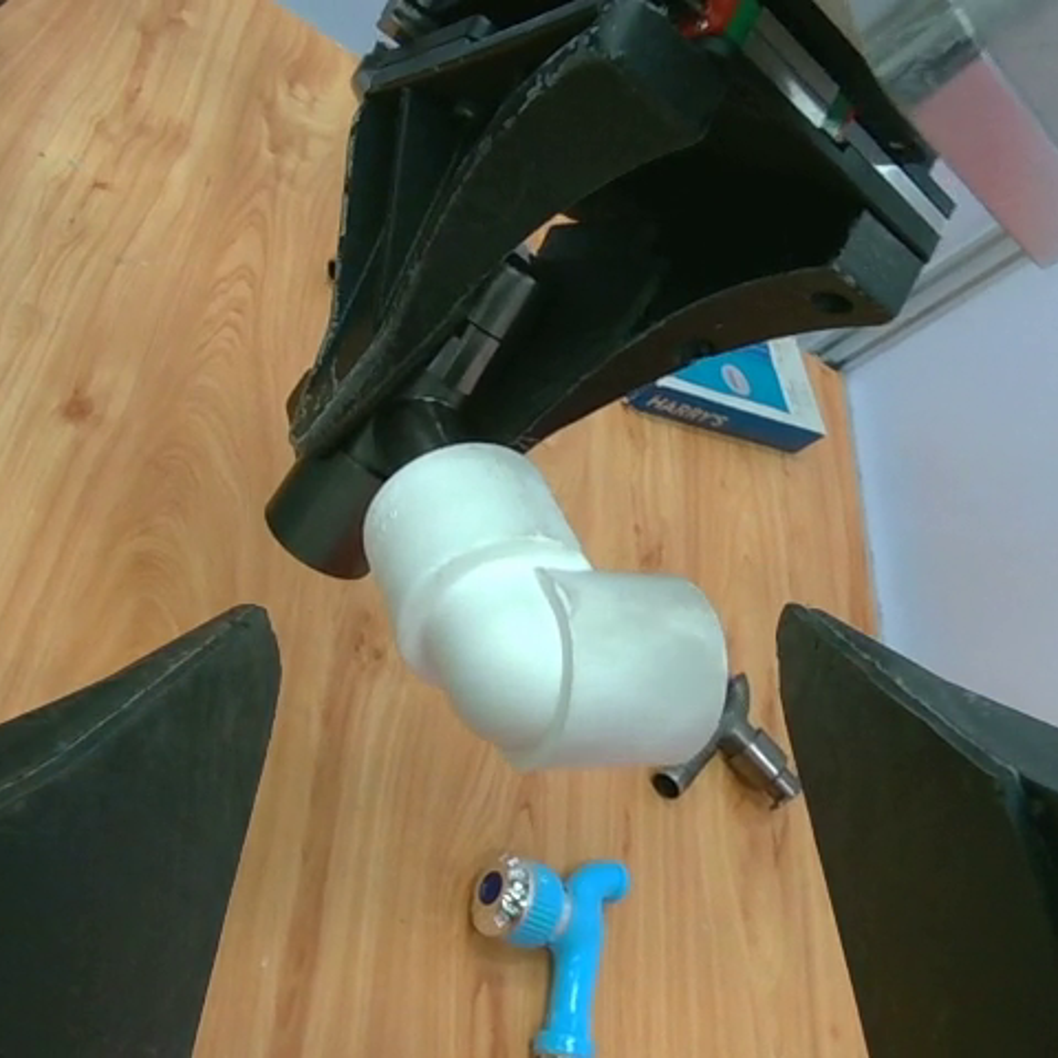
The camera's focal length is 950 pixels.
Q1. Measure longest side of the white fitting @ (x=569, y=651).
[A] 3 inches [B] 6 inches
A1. A

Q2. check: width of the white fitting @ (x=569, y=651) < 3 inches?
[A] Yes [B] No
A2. A

